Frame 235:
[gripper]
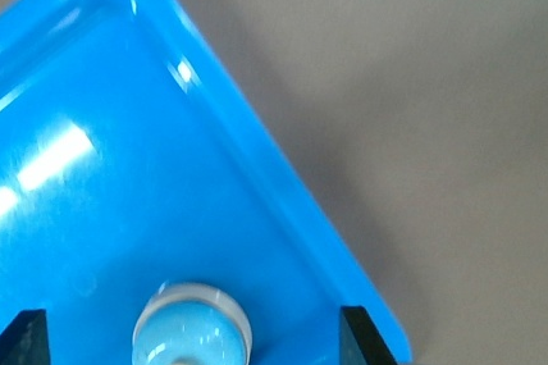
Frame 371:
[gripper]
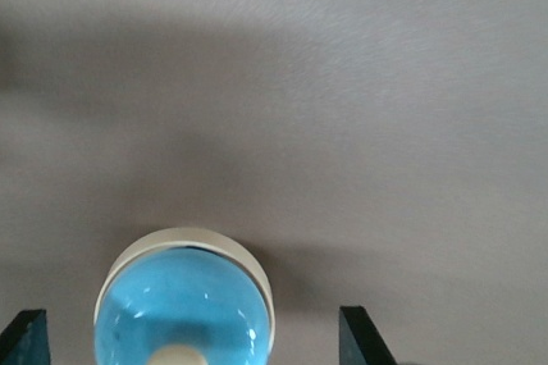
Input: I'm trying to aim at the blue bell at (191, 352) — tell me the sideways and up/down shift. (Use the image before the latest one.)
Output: left by 0.5 centimeters / down by 5.5 centimeters
